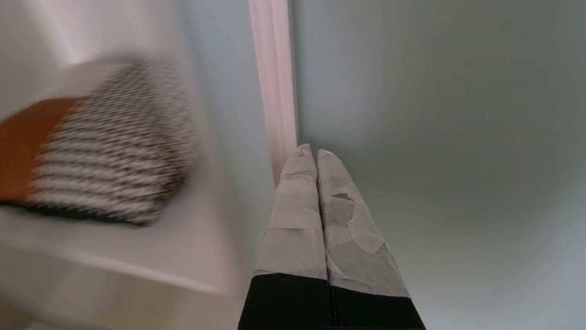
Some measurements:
* **point 194,277 depth:** 47.7 centimeters
* **depth of point 179,137:** 55.0 centimeters
* **point 211,275 depth from viewpoint:** 47.7 centimeters
* **point 211,275 / point 186,276 distance:** 3.6 centimeters
* **point 194,277 to point 198,225 dist:** 8.3 centimeters
* **camera depth of point 6,187:** 50.4 centimeters
